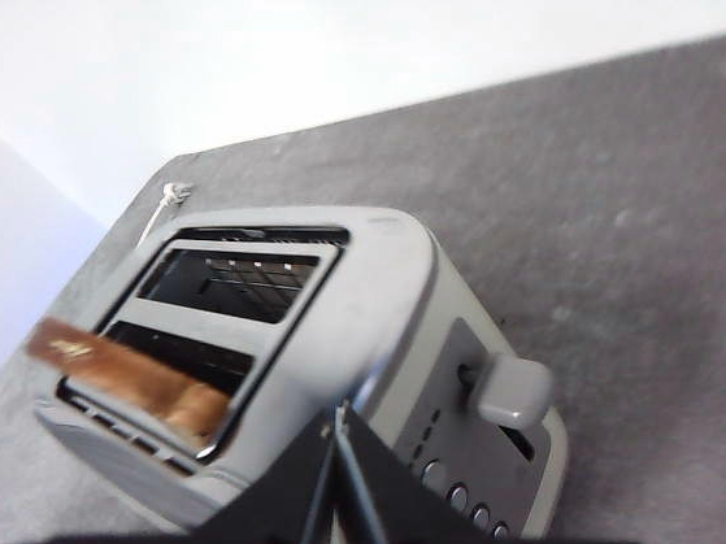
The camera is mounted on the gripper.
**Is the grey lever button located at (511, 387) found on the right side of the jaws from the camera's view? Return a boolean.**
true

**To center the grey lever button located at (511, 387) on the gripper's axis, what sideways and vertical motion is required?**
64 mm to the right, 33 mm down

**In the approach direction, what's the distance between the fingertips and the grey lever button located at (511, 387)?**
87 mm

